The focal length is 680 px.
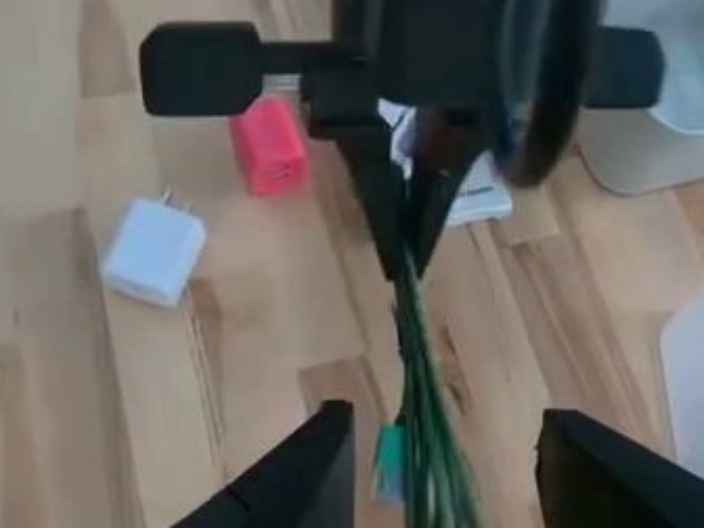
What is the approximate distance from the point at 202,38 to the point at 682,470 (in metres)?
0.195

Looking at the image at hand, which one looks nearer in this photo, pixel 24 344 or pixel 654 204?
pixel 24 344

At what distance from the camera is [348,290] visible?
0.382 metres

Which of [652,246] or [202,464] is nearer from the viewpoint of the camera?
[202,464]

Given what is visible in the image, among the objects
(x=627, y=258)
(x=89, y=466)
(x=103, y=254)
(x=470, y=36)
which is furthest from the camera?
(x=627, y=258)

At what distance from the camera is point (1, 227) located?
37.3 cm

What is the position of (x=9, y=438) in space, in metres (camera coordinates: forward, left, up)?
(0.331, 0.165, -0.085)

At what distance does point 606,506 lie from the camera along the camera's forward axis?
0.247 ft

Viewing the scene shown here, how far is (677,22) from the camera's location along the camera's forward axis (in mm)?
483

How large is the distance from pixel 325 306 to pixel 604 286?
6.59 inches

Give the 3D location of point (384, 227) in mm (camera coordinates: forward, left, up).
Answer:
(277, -14, 14)

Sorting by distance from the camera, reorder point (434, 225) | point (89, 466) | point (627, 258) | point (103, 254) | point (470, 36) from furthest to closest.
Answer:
1. point (627, 258)
2. point (103, 254)
3. point (89, 466)
4. point (434, 225)
5. point (470, 36)

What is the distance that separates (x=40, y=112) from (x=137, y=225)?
0.109 meters

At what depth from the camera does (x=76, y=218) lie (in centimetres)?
38.0

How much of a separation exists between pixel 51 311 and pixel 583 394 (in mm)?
289

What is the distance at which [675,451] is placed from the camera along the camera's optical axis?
0.365 m

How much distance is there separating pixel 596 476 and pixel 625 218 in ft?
1.235

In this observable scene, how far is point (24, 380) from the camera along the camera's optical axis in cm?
34.2

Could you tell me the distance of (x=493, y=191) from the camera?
40.2 centimetres

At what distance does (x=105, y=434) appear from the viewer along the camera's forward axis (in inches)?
13.23

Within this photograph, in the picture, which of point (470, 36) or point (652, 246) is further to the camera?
point (652, 246)

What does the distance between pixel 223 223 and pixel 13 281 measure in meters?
0.112

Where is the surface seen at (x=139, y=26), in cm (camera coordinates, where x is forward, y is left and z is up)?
(43.6, 13.0, 14.5)
